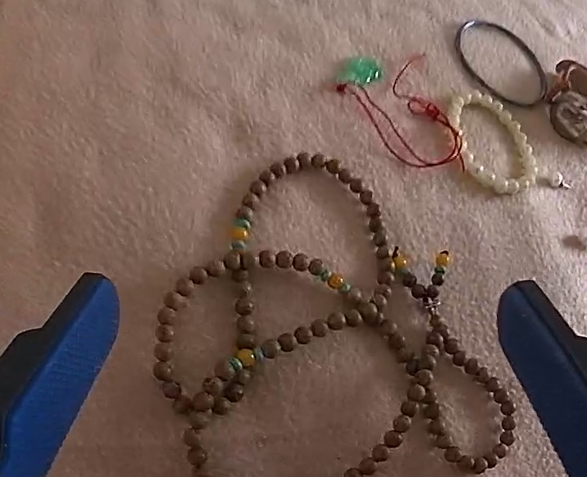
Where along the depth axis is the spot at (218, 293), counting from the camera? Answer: 185 millimetres
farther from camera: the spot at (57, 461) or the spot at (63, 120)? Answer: The spot at (63, 120)
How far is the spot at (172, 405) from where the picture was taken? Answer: 165 millimetres
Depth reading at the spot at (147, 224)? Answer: 188 millimetres
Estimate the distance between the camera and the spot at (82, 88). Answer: 204 millimetres
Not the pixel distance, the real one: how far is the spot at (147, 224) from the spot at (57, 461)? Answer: 96 millimetres
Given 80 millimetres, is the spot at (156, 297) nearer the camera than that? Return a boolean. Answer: False
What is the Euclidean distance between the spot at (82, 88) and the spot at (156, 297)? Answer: 100 millimetres
